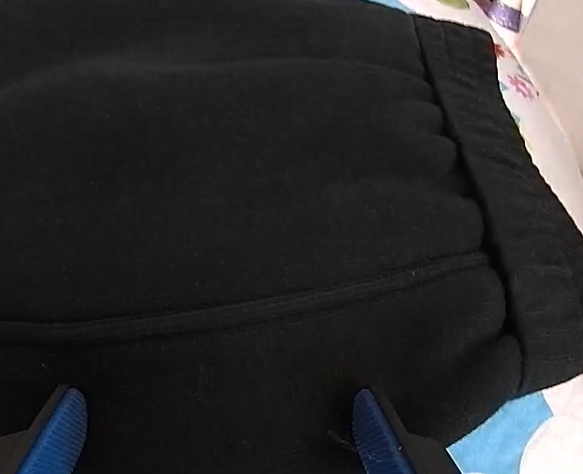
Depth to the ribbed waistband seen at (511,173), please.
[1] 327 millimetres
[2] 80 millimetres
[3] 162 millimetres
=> 3
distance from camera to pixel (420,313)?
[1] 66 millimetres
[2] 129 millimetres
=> 2
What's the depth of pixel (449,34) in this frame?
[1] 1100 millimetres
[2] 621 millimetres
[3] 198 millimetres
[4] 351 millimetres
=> 3
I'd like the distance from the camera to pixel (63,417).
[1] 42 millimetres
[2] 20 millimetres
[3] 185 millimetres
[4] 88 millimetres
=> 4
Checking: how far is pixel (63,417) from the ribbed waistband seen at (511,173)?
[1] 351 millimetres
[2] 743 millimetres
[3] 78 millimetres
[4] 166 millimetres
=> 4
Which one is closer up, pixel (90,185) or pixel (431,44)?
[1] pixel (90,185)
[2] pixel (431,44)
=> 1
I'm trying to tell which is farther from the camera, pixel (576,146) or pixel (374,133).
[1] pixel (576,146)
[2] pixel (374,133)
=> 1
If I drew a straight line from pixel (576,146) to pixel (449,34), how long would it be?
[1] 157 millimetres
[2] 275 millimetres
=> 1
